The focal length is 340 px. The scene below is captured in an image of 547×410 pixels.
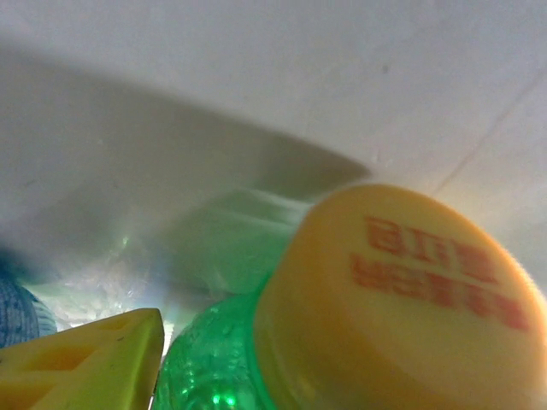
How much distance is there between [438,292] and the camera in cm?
6.0

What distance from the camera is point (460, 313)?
5.9 centimetres

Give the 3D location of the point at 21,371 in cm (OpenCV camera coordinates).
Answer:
(-4.4, 3.0, 5.9)

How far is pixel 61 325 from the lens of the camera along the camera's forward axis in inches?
6.27

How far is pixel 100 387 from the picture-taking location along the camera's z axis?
61 mm

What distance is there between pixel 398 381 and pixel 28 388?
0.063 m

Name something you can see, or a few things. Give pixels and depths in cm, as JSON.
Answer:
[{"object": "yellow cap", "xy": [402, 290], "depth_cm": 5.8}]

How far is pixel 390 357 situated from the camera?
5.4 centimetres

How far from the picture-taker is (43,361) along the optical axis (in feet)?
0.217

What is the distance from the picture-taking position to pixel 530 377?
5.8cm

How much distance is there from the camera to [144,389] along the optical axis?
8.1cm

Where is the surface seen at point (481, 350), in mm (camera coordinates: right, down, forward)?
(35, 24, 56)
